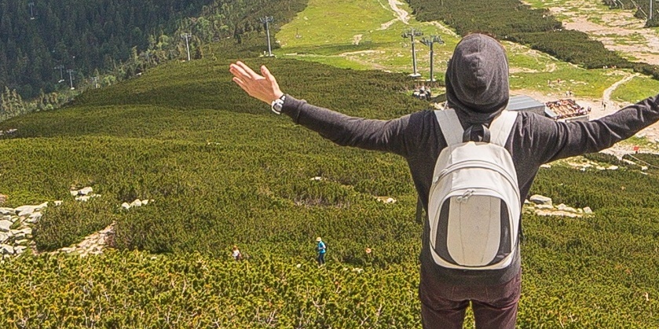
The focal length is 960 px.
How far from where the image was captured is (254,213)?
35.9 meters

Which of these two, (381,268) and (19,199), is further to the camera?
(19,199)

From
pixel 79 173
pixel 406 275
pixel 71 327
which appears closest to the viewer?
pixel 71 327

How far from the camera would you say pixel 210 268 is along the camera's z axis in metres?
23.4

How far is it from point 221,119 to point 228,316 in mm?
59043

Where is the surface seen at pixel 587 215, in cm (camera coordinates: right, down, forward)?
(1279, 253, 4666)

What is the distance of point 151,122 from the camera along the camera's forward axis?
76.3m

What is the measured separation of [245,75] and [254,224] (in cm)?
2573

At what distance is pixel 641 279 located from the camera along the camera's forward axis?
33071mm

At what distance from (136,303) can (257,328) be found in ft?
8.85

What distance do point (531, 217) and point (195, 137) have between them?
29.0 meters

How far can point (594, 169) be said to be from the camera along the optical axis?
2594 inches

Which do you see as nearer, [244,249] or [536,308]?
[536,308]

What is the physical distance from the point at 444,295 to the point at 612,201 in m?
46.0

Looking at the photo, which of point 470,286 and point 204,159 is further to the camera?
point 204,159

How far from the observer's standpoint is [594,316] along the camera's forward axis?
21521 mm

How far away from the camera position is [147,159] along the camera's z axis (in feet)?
156

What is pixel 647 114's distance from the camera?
781cm

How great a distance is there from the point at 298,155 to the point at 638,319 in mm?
29880

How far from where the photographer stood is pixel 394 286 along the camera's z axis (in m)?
23.4

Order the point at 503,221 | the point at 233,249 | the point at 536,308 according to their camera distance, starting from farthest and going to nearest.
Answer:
the point at 233,249 > the point at 536,308 > the point at 503,221

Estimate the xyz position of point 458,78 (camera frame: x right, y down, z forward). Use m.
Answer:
(1.00, -0.66, 7.41)

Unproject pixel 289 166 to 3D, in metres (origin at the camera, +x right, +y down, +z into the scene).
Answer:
(-1.92, 0.09, 48.51)
